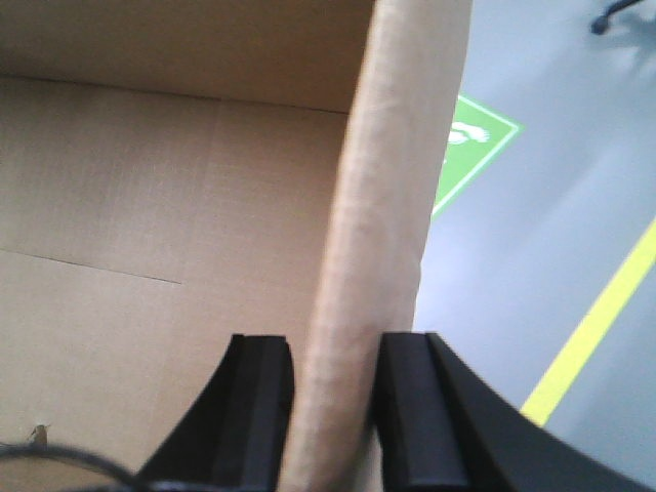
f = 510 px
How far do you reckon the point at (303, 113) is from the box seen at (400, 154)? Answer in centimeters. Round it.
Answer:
24
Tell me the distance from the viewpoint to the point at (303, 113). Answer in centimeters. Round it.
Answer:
34
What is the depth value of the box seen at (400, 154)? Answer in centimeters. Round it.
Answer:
11
